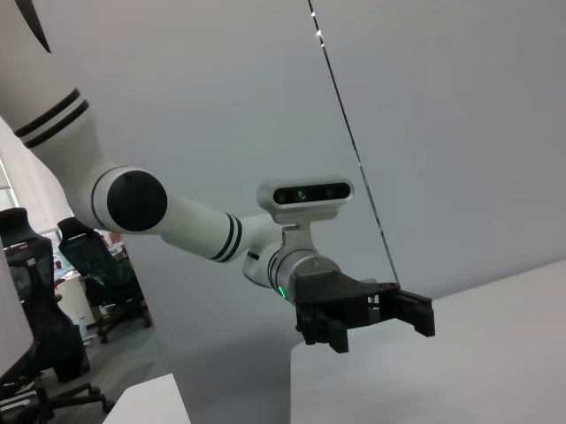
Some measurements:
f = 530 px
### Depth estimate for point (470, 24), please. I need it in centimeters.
approx. 81.2 cm

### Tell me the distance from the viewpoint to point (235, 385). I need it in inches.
approx. 35.4 in

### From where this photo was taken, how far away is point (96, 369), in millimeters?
approx. 3626 mm

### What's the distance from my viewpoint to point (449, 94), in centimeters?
approx. 82.9 cm

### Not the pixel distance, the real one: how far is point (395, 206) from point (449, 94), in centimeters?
approx. 19.1 cm

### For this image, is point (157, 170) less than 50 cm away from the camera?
no

